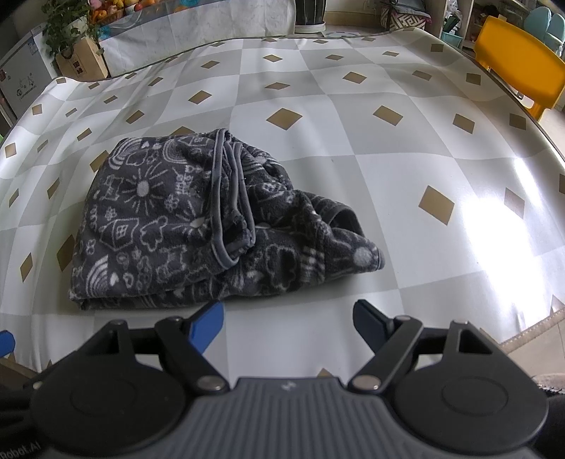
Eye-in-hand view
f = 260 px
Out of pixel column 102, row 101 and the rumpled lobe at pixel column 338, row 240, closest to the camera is the rumpled lobe at pixel column 338, row 240.
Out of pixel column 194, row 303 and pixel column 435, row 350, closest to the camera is pixel column 435, row 350.
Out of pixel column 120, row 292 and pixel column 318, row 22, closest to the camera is pixel column 120, row 292.
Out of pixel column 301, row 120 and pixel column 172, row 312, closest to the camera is pixel column 172, row 312.
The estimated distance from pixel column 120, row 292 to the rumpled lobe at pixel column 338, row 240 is 20.3 cm.
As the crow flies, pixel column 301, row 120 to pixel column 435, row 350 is 37.1 cm.
